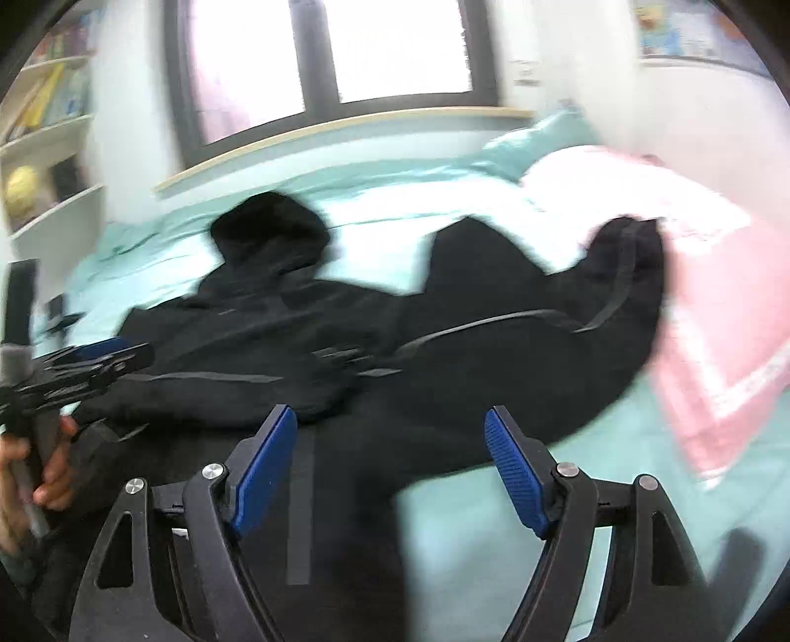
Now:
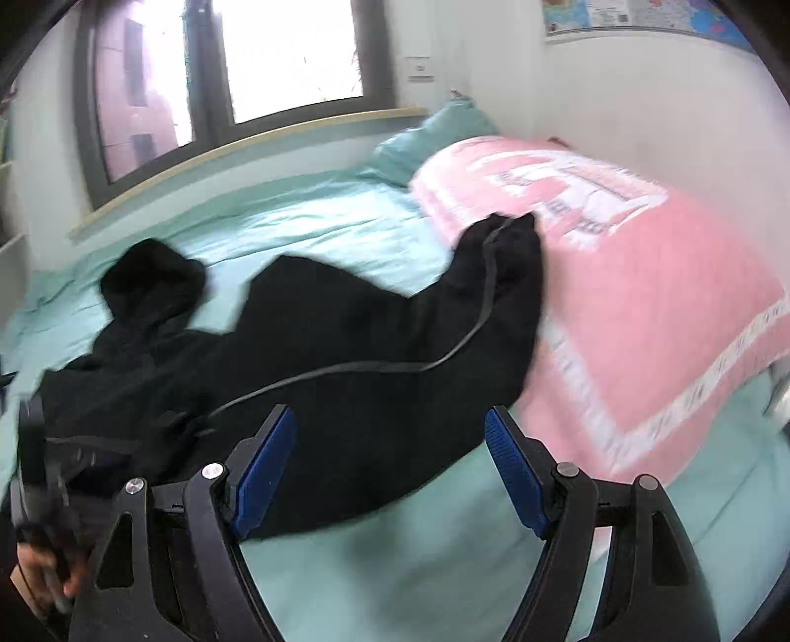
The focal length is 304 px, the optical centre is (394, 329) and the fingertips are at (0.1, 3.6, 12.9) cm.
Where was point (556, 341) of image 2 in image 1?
[675, 318]
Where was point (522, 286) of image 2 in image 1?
[655, 273]
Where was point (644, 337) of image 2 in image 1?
[738, 320]
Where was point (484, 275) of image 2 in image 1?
[621, 262]
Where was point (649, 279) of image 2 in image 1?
[740, 280]
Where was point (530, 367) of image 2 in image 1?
[654, 337]
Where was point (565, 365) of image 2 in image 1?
[684, 336]
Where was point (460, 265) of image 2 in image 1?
[599, 253]
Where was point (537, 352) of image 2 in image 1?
[660, 326]
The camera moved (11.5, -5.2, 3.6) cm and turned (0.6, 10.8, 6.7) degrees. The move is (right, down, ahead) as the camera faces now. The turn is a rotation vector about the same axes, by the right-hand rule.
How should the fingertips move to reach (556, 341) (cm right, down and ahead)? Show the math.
Match in image 1: (675, 318)
Lens distortion: too large to triangulate
Depth ≈ 23.5 cm
Right of the camera ≈ 14.0 cm
Down from the camera ≈ 1.0 cm
Offset = (right, down, depth) − fingertips = (14.0, 1.0, 23.5) − (0.1, 3.6, 12.9) = (13.9, -2.6, 10.6) cm
Between the fingers? no
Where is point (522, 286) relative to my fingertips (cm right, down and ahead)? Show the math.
Match in image 1: (655, 273)
Lens distortion: too large to triangulate
Depth ≈ 27.0 cm
Right of the camera ≈ 12.2 cm
Down from the camera ≈ -4.1 cm
Offset = (right, down, depth) − fingertips = (12.2, -4.1, 27.0) − (0.1, 3.6, 12.9) = (12.1, -7.7, 14.1) cm
Between the fingers? no
